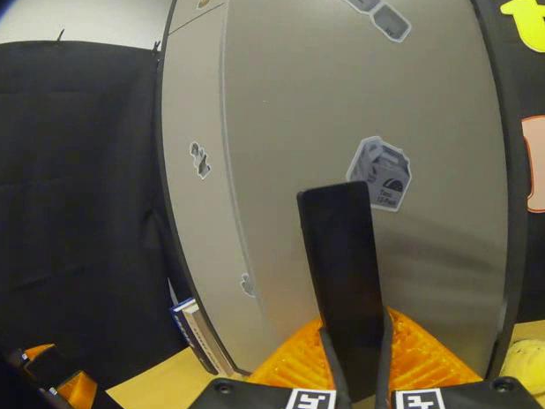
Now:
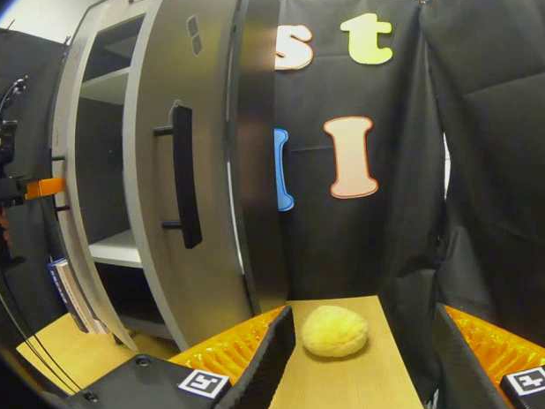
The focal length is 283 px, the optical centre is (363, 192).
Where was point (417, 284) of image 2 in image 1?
out of view
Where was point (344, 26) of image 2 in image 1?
[505, 10]
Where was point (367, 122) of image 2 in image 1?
out of view
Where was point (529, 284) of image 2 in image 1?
out of view
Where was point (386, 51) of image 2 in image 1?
out of view
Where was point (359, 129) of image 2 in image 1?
out of view
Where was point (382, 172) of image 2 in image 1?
out of view
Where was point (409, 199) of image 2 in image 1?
out of view
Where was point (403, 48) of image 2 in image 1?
out of view
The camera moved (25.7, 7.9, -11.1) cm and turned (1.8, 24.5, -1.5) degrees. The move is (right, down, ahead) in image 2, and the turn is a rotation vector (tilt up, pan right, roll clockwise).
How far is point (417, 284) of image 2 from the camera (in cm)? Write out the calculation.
In image 1: out of view, so can't triangulate
Depth ≈ 105.2 cm
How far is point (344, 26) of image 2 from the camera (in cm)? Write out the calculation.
In image 1: (505, 10)
Lens distortion: too large to triangulate
Depth ≈ 98.7 cm
